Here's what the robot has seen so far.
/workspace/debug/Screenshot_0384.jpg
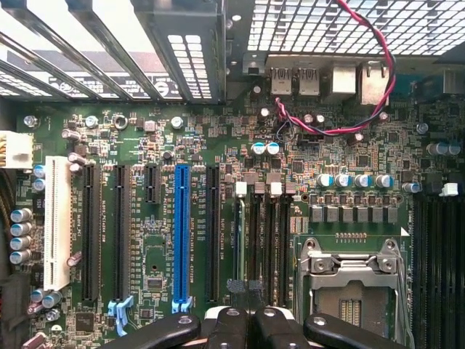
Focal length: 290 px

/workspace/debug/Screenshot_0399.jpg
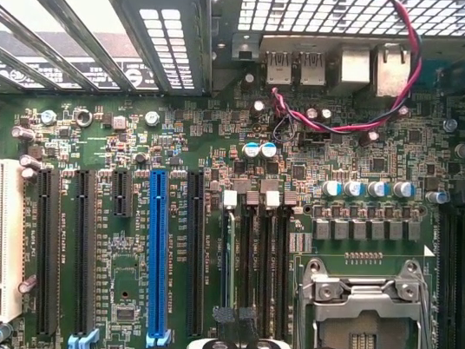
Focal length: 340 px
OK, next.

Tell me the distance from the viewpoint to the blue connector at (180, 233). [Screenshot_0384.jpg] 19 centimetres.
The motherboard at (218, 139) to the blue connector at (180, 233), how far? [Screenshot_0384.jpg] 7 centimetres.
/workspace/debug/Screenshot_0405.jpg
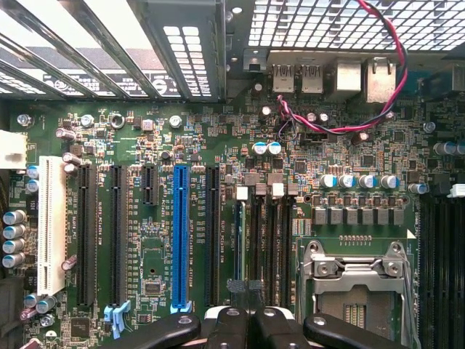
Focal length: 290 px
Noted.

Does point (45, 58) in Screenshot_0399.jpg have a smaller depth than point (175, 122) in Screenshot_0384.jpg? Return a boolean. True
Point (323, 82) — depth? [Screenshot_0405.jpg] 18 centimetres.
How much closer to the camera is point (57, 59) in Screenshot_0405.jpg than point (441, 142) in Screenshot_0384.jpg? 7 centimetres.
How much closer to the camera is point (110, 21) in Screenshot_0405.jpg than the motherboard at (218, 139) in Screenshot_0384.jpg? 10 centimetres.
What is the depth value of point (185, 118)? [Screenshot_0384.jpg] 20 centimetres.
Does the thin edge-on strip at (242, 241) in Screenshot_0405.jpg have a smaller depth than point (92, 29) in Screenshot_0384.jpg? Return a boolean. False
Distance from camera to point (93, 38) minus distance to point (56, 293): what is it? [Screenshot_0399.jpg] -6 centimetres.
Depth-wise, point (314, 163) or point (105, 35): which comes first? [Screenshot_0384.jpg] Point (105, 35).
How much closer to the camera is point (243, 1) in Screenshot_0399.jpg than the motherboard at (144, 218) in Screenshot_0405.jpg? 6 centimetres.
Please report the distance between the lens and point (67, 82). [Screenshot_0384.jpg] 16 centimetres.
